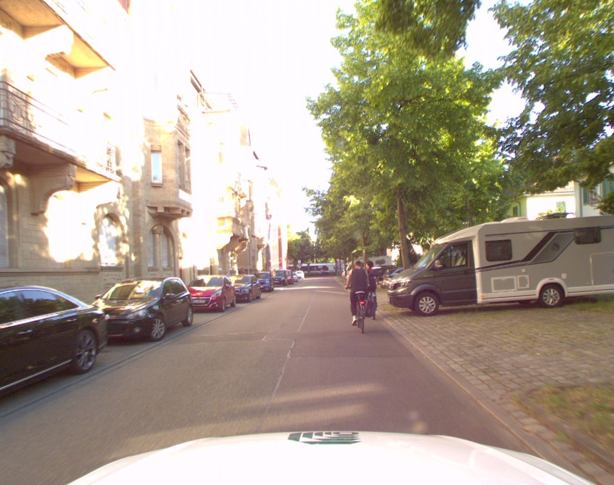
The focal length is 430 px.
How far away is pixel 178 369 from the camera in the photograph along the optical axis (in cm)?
708

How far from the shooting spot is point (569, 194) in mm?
33711

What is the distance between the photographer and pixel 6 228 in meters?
10.7

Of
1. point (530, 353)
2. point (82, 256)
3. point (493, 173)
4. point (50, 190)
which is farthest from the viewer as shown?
point (493, 173)

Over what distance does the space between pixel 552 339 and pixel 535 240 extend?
552cm

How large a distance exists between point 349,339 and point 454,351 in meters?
2.48

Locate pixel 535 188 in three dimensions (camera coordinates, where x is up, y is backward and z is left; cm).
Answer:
(136, -1106, -588)

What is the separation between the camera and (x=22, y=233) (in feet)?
36.1

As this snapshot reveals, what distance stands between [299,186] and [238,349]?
2106 cm

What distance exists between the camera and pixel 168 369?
7126 millimetres

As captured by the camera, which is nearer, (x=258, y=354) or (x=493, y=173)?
(x=258, y=354)

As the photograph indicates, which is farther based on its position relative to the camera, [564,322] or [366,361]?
[564,322]

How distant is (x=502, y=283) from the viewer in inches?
491

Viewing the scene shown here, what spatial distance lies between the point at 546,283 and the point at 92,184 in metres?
14.0

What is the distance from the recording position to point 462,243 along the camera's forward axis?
12797mm

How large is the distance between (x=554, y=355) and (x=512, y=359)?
65 cm

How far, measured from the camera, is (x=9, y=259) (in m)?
10.7

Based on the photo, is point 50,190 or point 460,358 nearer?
point 460,358

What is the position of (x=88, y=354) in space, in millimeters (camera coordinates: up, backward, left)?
(-1828, -7087, 3573)

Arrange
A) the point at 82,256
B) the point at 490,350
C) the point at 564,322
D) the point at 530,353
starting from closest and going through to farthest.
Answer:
the point at 530,353, the point at 490,350, the point at 564,322, the point at 82,256

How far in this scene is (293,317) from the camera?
14.1m

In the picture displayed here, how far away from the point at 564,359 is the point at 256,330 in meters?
7.15

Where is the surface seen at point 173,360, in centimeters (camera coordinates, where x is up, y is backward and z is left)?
(-215, -790, 245)
